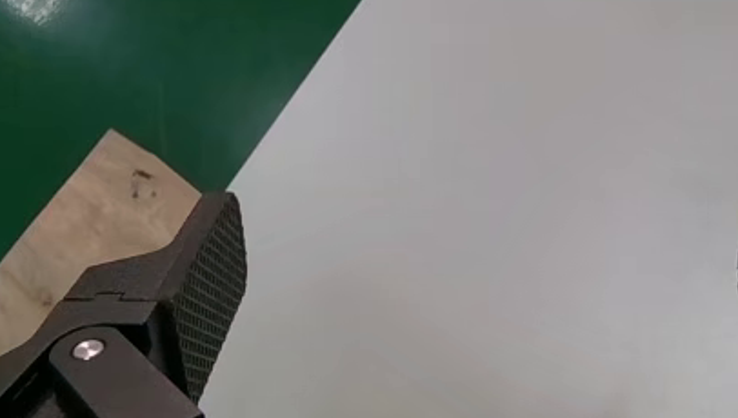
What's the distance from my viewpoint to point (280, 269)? 42.4 cm
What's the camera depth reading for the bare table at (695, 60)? 38.9 cm
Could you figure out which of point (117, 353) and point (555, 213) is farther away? point (555, 213)
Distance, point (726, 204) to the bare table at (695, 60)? 7.6 cm
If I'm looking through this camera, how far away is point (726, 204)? 37.4 cm
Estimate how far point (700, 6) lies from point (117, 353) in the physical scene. 37.3 cm
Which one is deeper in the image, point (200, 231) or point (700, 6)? point (700, 6)
